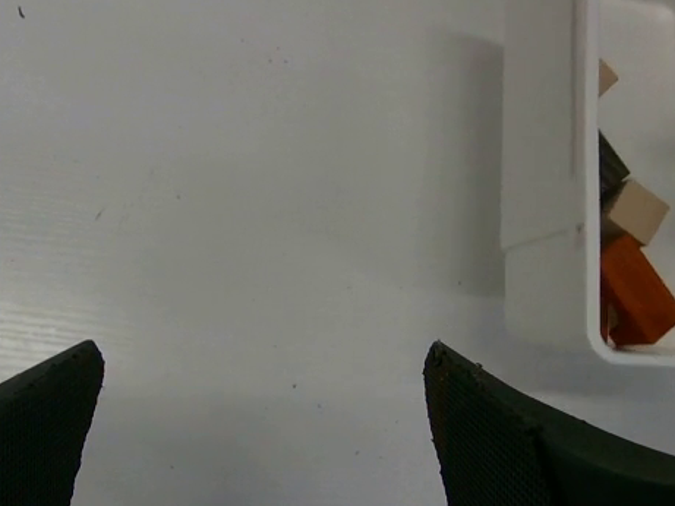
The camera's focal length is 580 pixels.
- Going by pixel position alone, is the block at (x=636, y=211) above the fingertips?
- Yes.
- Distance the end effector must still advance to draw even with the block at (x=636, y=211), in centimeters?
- 17.4cm.
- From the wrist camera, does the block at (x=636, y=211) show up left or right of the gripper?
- Right.
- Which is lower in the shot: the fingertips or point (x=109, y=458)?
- Point (x=109, y=458).
